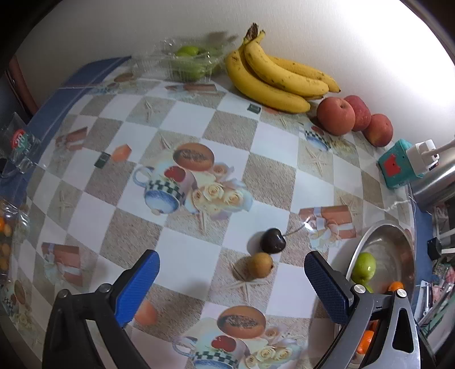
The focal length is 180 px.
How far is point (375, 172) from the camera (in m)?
0.258
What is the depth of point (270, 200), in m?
0.205
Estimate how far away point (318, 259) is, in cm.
9.3
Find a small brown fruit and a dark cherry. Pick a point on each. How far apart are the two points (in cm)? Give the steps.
Small brown fruit: at (259, 264), depth ≈ 15.7 cm
Dark cherry: at (272, 241), depth ≈ 16.9 cm
Offset in the image plane ≈ 2.5 cm
Depth offset = 16.9 - 15.7 = 1.2 cm
Total distance = √(offset in the image plane² + depth offset²) = √(2.5² + 1.2²) = 2.8 cm
